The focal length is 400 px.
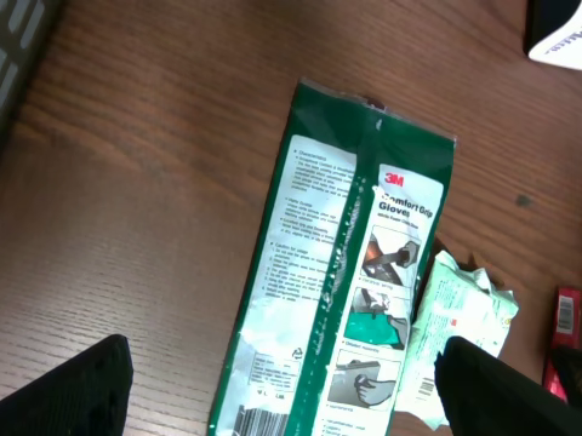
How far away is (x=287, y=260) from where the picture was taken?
0.283 m

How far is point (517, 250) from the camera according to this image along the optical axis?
1.159 feet

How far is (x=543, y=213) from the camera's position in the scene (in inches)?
14.22

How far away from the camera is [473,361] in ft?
0.264

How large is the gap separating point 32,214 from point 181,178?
97mm

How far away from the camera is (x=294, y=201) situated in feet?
0.936

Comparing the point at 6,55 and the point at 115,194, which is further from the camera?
the point at 115,194

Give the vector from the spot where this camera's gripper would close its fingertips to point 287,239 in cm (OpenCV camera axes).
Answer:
(0.1, -1.9, 18.9)

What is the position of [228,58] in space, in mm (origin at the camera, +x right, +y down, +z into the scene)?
(-45, -114, 281)

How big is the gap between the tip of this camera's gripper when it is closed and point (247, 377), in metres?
0.199

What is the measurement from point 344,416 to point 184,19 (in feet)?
1.003

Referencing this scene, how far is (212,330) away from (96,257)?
0.308 feet

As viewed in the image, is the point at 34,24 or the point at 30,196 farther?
the point at 30,196

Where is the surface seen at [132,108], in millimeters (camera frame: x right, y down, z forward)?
(-107, -74, 263)

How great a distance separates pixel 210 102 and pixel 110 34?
7.8 cm

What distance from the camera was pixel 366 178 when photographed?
0.290m

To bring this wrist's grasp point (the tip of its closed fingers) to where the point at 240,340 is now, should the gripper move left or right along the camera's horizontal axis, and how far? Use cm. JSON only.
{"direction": "left", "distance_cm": 3.2}

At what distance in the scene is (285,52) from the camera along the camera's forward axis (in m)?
0.293

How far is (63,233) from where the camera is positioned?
0.253 meters

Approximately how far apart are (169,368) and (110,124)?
0.172m

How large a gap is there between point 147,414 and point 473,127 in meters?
0.341

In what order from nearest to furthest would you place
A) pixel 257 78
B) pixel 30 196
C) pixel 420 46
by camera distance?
1. pixel 30 196
2. pixel 257 78
3. pixel 420 46

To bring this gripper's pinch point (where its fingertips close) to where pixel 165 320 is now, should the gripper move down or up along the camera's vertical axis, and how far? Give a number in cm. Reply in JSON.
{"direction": "down", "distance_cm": 3.7}

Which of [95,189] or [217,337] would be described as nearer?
[95,189]

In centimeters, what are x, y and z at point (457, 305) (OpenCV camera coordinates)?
(13.0, 6.9, 31.0)

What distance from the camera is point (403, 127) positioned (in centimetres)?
30.5

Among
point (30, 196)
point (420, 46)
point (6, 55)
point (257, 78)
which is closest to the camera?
point (6, 55)
